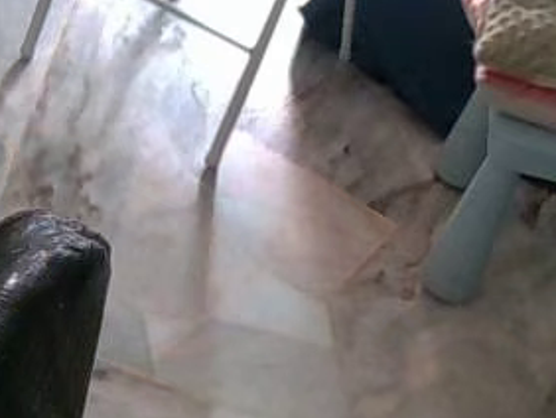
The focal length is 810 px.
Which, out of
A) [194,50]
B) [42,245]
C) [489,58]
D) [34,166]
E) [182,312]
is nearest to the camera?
[42,245]

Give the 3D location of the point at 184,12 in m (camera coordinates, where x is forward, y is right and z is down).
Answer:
(1.230, -0.140, -0.296)

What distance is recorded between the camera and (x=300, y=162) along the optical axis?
4.117ft

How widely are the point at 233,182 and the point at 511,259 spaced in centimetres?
42.4

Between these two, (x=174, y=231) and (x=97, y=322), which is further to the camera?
(x=174, y=231)

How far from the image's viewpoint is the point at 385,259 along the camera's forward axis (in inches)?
44.60

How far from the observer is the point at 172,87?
1.342m

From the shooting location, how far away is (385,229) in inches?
46.29

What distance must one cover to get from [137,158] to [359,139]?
0.361 m

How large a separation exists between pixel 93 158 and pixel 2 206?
0.500 feet

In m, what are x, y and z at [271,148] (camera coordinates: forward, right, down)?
(1.269, -0.009, -0.093)

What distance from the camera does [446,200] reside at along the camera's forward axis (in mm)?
1236

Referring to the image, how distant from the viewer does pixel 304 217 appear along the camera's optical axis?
3.838ft

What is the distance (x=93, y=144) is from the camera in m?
1.220

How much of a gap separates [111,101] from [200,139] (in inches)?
6.36

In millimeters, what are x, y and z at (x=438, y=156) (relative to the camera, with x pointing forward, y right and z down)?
(1281, 259, -83)

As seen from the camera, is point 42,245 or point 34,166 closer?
point 42,245

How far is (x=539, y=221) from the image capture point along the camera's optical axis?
123.1 centimetres

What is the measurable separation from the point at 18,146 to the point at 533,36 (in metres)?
0.741

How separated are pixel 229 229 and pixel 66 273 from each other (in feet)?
3.433

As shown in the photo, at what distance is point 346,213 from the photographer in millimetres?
1185

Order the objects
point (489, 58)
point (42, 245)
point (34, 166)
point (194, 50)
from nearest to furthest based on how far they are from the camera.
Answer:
1. point (42, 245)
2. point (489, 58)
3. point (34, 166)
4. point (194, 50)

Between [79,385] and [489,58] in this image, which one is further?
[489,58]
